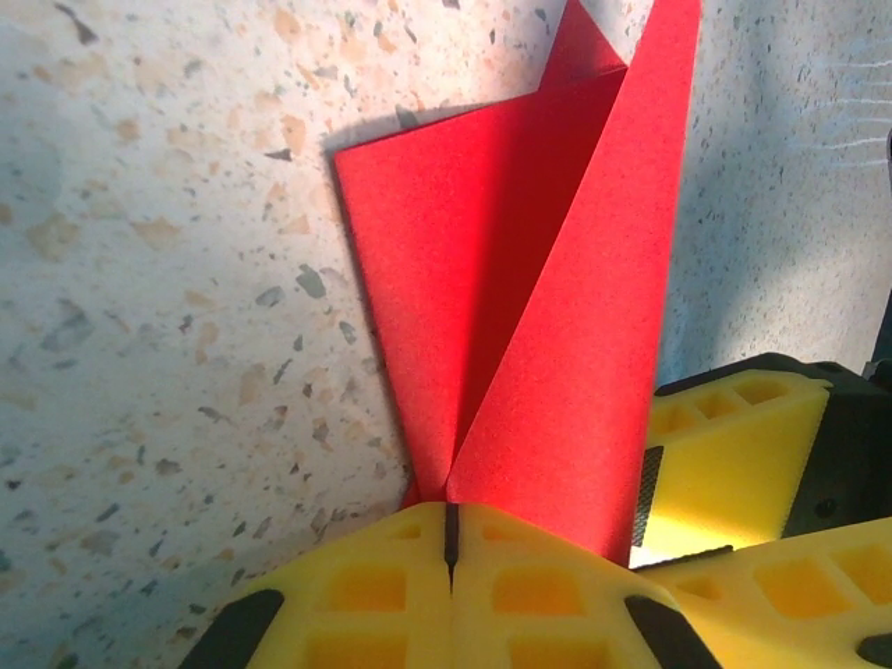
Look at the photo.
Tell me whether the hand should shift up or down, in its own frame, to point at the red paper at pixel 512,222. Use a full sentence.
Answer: In the gripper frame, the vertical direction toward the red paper at pixel 512,222 is up.
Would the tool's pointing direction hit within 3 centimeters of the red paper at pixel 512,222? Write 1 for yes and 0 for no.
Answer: 0
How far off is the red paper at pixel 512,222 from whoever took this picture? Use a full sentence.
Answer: The distance between the camera and the red paper at pixel 512,222 comes out to 8.6 centimeters.
